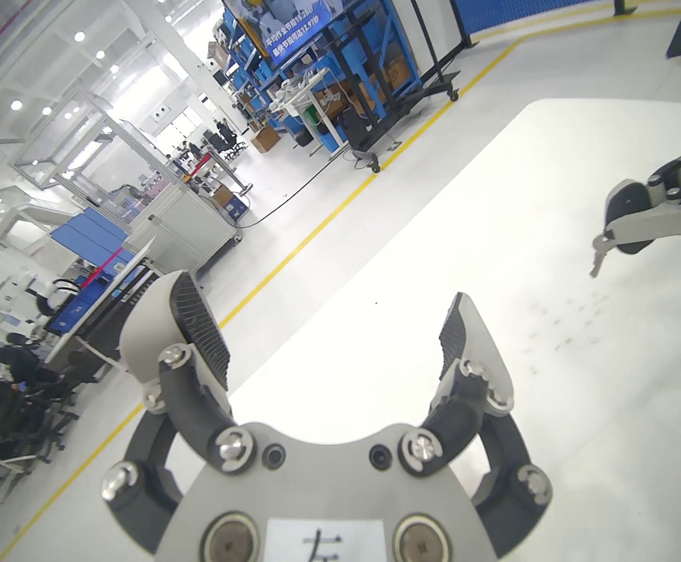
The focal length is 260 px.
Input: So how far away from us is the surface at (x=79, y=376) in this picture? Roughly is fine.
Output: Around 113 inches.
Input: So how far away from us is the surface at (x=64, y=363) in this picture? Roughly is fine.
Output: Around 109 inches.
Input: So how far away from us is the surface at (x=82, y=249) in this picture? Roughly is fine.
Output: Around 193 inches.
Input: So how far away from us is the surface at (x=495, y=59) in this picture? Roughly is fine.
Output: Around 81 inches.
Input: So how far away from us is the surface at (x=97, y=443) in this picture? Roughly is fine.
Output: Around 85 inches.
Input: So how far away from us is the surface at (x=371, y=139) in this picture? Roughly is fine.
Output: Around 86 inches.
